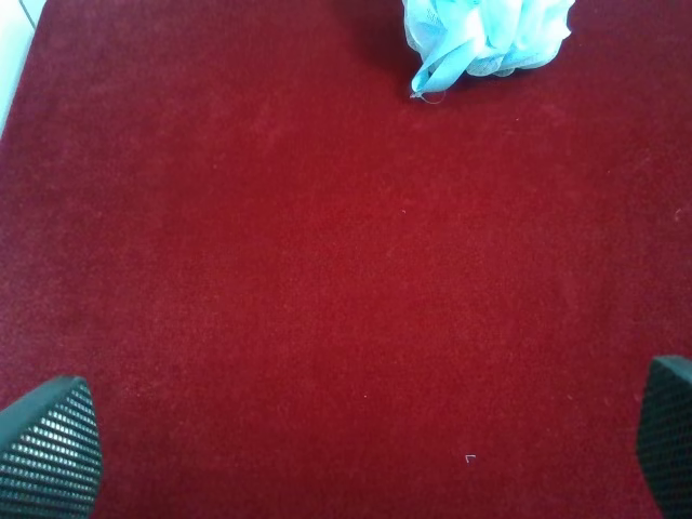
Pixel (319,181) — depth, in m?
0.460
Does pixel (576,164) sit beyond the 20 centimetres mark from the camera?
yes
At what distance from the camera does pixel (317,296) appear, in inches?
16.1
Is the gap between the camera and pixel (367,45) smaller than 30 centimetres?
no
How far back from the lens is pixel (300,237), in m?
0.434
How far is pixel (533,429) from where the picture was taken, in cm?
35.5
